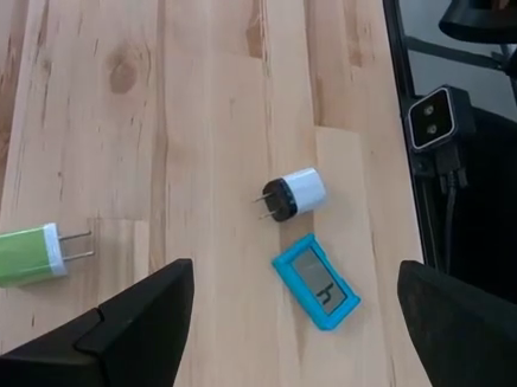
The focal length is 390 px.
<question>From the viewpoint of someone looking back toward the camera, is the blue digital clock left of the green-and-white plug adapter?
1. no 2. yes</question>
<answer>2</answer>
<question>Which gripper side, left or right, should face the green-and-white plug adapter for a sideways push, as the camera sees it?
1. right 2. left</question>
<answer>2</answer>
